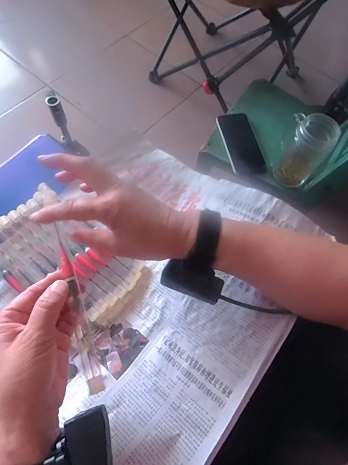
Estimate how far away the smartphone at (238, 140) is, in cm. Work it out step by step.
Edge pixels: (229, 114), (252, 175)
Physical span parallel to the image plane ≈ 14.8 cm
Span in pixels = √((252 − 229)² + (175 − 114)²) = 65 px
Focal length ≈ 300 px
Depth = focal length × physical span / span in pixels = 300 × 14.8 / 65 = 68.3 cm
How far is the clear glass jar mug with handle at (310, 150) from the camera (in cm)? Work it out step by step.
Edge pixels: (323, 113), (289, 188)
Physical span parallel to the image plane ≈ 16.5 cm
Span in pixels = √((323 − 289)² + (188 − 113)²) = 82 px
Depth = focal length × physical span / span in pixels = 300 × 16.5 / 82 = 60.4 cm
